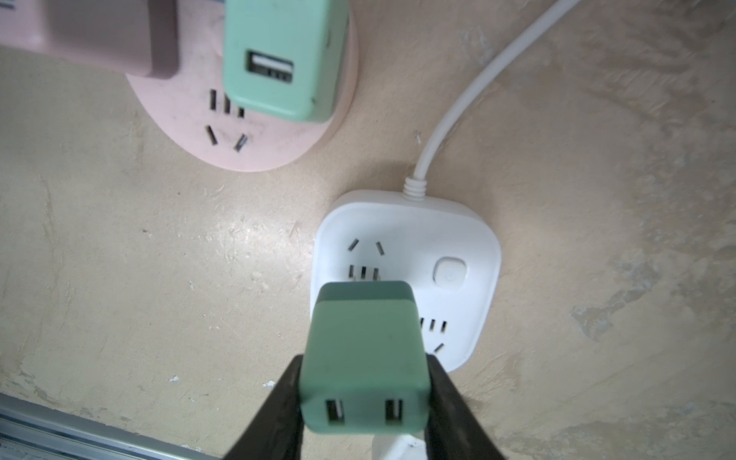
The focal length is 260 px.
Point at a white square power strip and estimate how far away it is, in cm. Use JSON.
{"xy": [449, 246], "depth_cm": 12.8}
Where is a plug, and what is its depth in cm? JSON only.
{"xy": [365, 349], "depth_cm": 8.3}
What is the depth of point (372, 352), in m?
0.082
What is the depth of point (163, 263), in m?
0.178
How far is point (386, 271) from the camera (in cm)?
13.5
